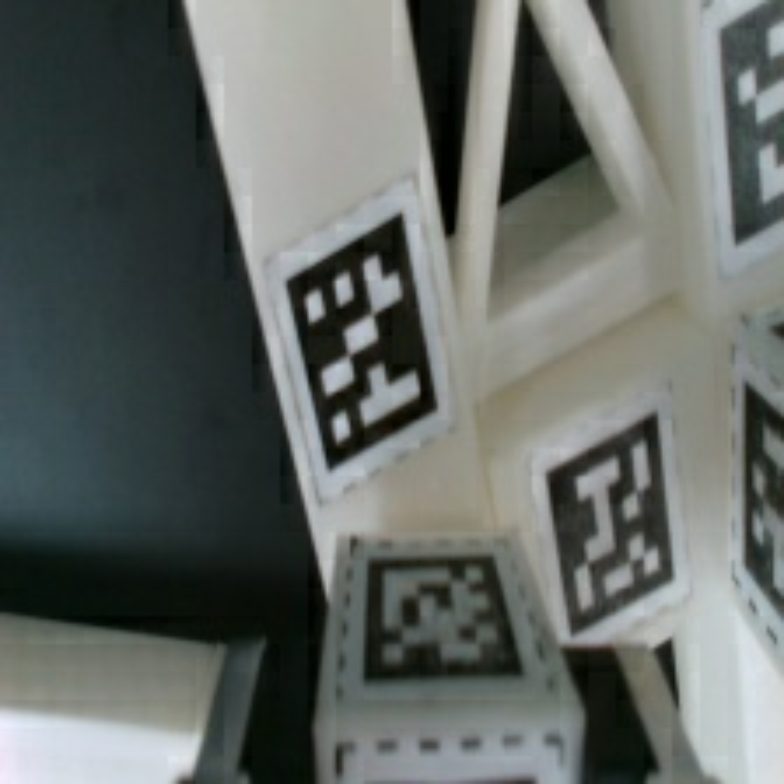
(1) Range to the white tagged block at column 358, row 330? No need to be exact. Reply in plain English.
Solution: It's 90 millimetres away.
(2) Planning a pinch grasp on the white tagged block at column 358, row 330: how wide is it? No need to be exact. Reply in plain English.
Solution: Best guess: 26 millimetres.
